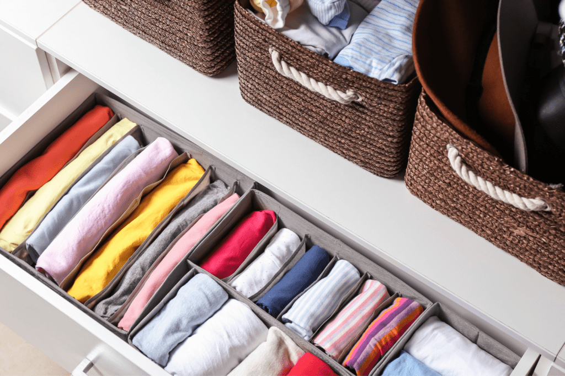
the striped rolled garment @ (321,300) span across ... 4.1 cm
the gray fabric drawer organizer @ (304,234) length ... 33.5 cm
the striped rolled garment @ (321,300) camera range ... 104.8 cm
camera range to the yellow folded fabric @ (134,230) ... 109.3 cm
